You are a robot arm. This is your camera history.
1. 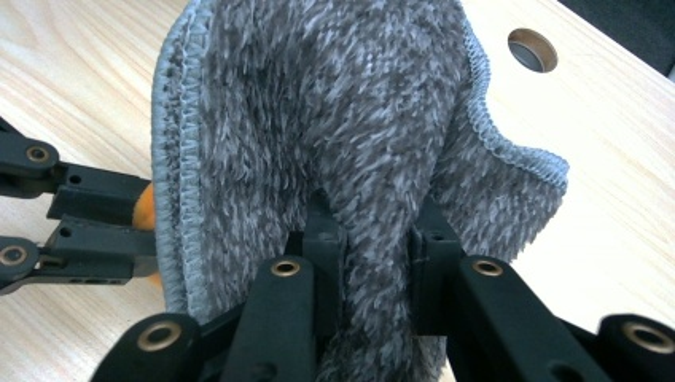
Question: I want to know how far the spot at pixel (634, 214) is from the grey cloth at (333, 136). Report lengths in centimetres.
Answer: 29.5 cm

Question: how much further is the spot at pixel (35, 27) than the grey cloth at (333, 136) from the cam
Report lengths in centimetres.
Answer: 13.5 cm

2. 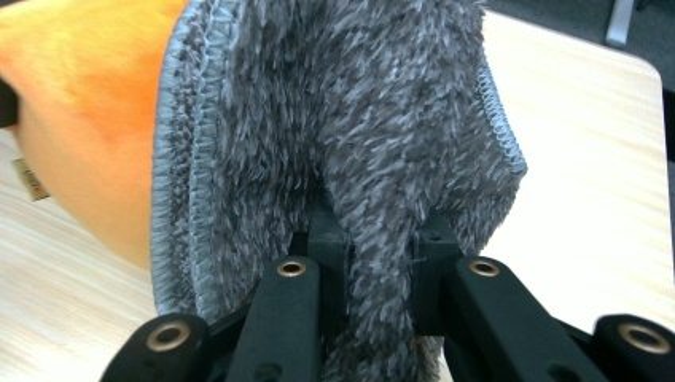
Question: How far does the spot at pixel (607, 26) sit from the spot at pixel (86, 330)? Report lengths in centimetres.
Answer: 194.4 cm

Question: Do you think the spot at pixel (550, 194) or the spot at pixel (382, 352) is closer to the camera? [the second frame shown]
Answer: the spot at pixel (382, 352)

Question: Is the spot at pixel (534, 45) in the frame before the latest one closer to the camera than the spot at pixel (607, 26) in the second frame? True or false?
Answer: true

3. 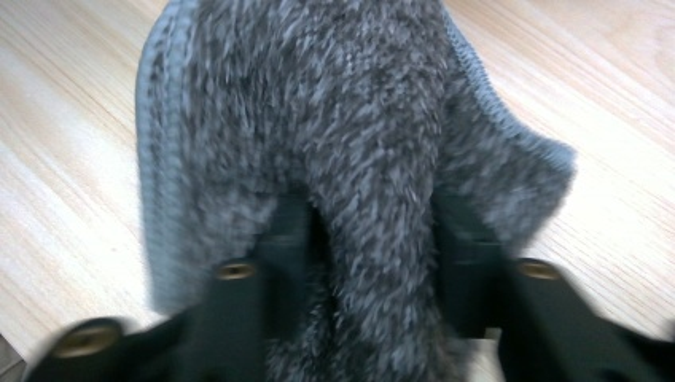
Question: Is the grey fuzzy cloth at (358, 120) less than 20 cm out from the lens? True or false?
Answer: true

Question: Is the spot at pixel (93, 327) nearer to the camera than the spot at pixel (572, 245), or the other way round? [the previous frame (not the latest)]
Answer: the spot at pixel (93, 327)

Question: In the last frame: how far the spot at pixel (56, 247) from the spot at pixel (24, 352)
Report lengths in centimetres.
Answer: 3.7 cm

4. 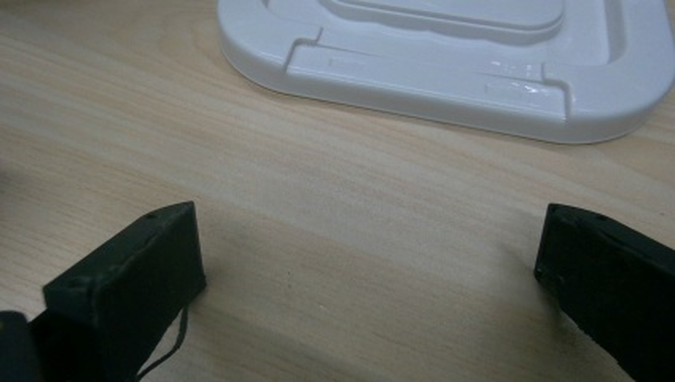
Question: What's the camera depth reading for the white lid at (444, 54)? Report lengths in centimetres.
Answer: 12.8 cm

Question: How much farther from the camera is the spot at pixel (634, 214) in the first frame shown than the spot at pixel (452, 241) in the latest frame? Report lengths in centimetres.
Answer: 16.2 cm

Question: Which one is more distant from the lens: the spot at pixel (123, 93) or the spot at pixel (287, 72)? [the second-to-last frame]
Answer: the spot at pixel (123, 93)

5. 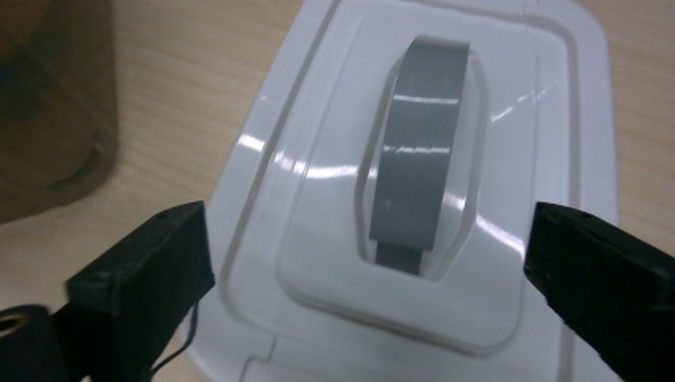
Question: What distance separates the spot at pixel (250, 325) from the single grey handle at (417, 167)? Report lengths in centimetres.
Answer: 8.5 cm

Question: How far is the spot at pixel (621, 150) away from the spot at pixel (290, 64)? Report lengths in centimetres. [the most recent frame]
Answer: 17.7 cm

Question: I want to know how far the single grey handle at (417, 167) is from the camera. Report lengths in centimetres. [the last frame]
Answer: 12.4 cm

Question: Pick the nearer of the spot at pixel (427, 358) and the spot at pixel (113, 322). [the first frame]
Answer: the spot at pixel (427, 358)

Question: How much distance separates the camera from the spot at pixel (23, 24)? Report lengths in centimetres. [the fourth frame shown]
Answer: 14.7 cm

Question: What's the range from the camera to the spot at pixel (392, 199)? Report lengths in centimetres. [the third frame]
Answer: 7.7 cm

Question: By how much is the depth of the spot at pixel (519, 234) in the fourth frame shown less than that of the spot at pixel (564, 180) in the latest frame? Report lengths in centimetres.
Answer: 6.3 cm

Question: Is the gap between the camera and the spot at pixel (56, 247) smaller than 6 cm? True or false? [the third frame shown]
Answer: false

